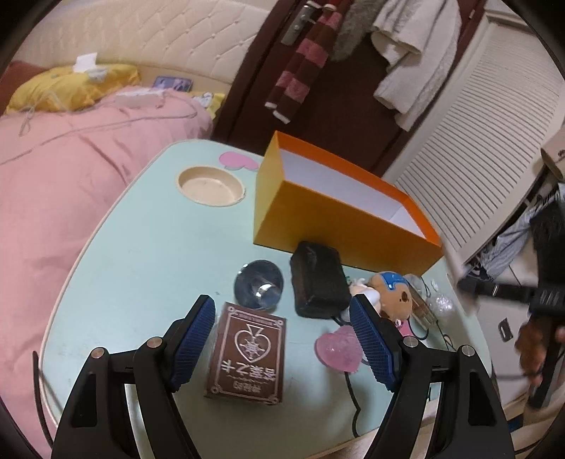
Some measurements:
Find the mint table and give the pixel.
(x=141, y=254)
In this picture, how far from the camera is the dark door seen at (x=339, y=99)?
About 69.4 centimetres.
